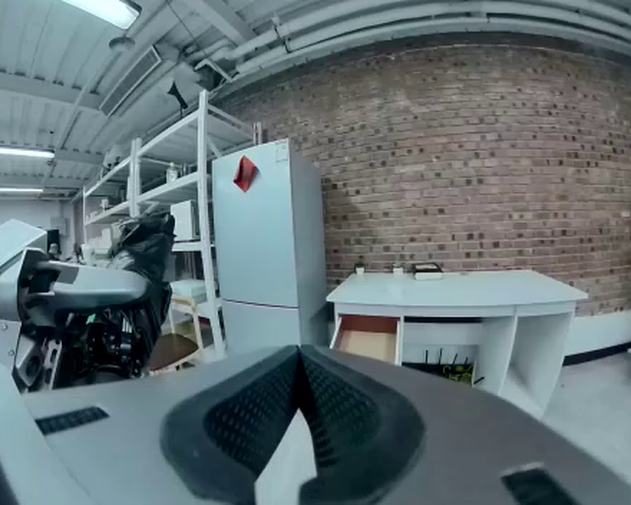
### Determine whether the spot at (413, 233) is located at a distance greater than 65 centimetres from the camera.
yes

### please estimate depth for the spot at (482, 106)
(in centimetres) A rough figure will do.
113 centimetres

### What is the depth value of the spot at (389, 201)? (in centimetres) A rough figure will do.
145 centimetres

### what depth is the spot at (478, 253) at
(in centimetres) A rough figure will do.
127 centimetres

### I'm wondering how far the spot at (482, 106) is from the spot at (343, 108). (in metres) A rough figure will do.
1.02 metres

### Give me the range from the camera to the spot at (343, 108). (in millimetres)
1480 millimetres

